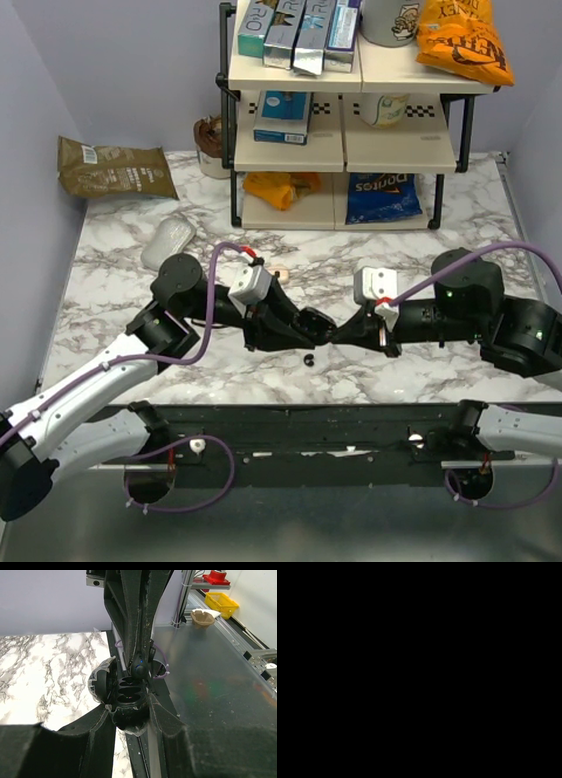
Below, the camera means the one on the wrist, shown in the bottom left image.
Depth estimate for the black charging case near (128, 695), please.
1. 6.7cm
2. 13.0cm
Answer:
2
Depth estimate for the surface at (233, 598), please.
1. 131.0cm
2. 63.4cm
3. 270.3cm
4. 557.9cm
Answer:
3
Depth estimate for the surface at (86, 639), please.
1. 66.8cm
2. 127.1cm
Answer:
1
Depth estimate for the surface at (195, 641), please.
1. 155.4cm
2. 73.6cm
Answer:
2
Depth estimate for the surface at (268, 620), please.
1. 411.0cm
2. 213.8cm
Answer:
2
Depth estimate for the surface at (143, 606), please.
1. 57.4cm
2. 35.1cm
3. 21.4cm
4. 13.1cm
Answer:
4
